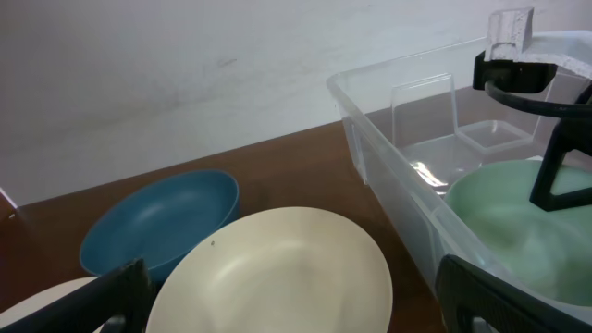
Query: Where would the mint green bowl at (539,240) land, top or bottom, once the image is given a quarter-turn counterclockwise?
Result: top
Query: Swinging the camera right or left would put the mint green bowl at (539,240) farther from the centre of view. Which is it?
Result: left
